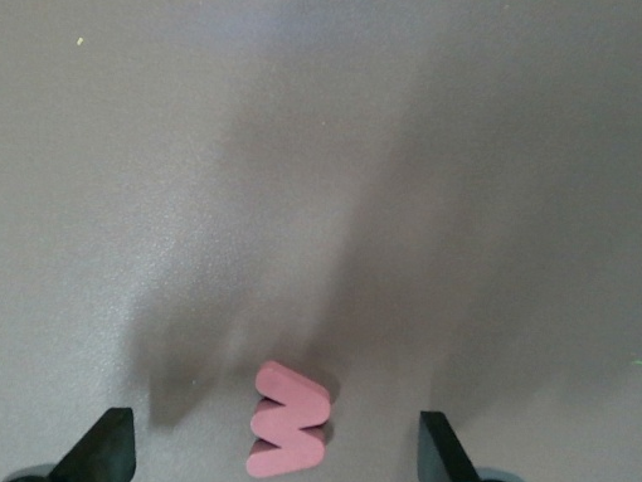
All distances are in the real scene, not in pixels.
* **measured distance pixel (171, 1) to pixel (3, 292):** 10.7 centimetres
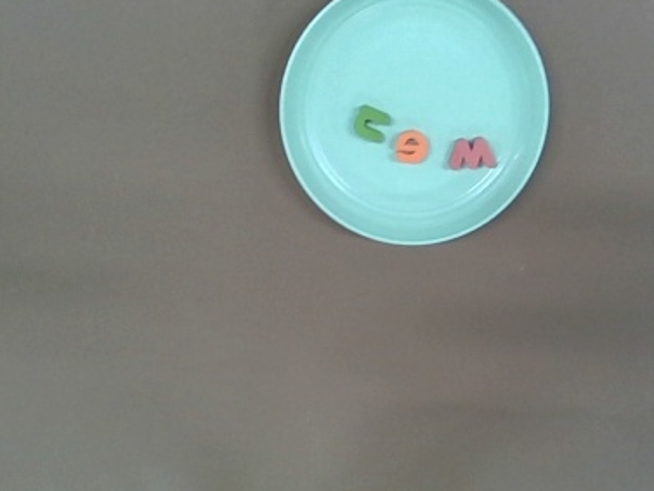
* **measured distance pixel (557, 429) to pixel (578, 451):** 3.5 centimetres
